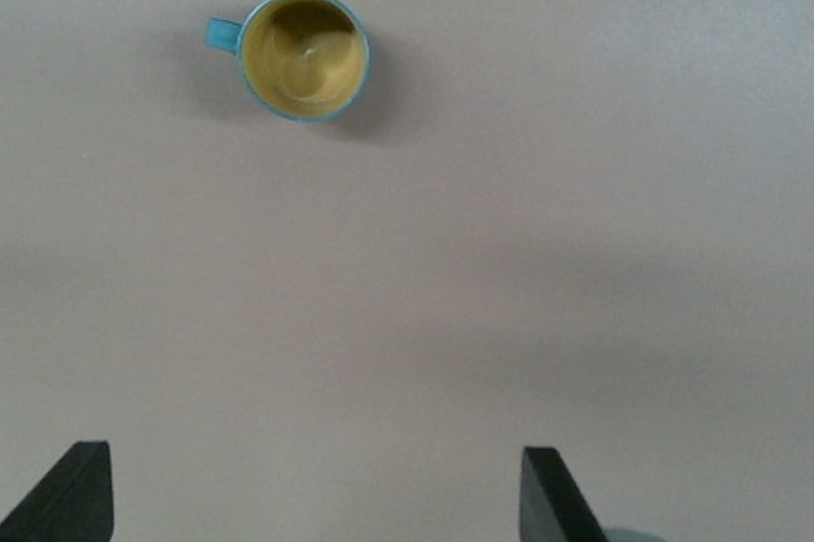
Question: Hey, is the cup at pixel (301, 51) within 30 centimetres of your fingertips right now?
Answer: no

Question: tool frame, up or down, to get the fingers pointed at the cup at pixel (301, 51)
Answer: up

